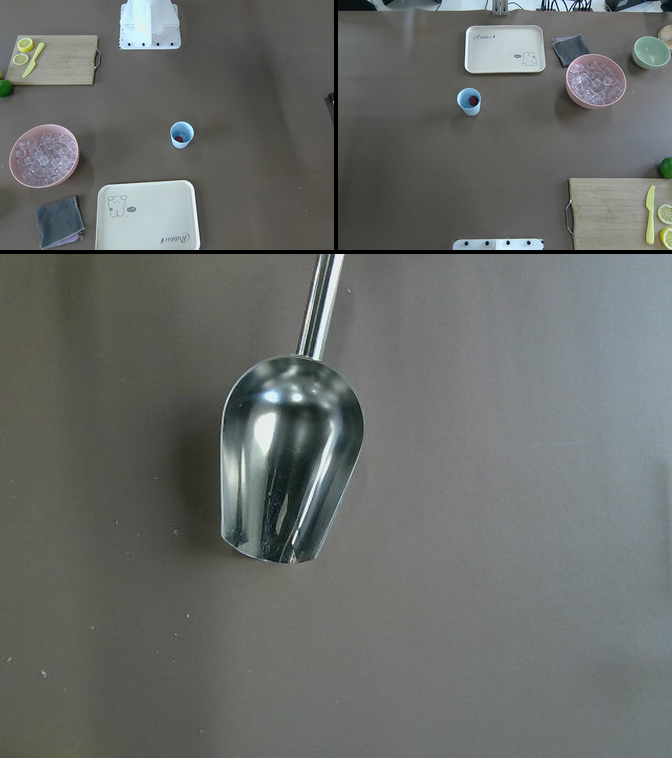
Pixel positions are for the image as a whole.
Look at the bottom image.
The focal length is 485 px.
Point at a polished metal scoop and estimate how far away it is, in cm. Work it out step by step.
Location: (288, 486)
Opposite edges: (224, 408), (360, 408)
Apparent span = 360 - 224 = 136 px
Actual span ≈ 9.1 cm
Distance from the camera = focal length * actual span / apparent span = 485 * 9.1 / 136 = 32.5 cm
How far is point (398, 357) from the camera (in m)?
0.37
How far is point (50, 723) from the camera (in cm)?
35.4
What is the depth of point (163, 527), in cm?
36.0
